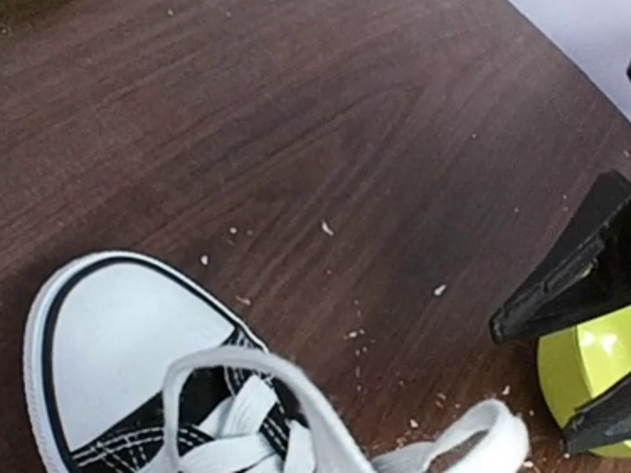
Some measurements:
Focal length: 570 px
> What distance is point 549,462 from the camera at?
~0.266 metres
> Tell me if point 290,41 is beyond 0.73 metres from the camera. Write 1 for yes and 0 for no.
0
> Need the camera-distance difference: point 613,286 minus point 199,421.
~0.043 metres
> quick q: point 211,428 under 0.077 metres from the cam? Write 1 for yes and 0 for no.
0
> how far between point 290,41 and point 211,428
~0.253 metres
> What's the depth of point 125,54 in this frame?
~0.283 metres
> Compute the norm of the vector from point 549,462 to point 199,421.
~0.196 metres
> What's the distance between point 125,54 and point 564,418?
~0.297 metres
